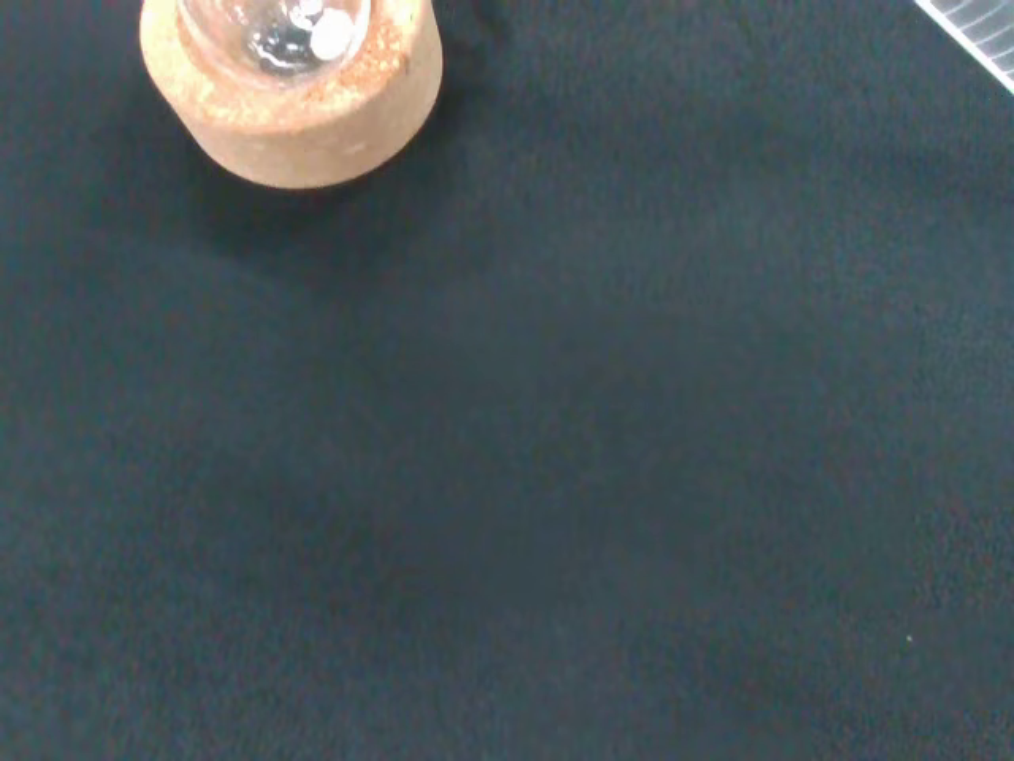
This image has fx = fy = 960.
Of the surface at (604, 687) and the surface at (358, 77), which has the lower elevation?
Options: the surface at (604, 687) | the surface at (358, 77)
the surface at (604, 687)
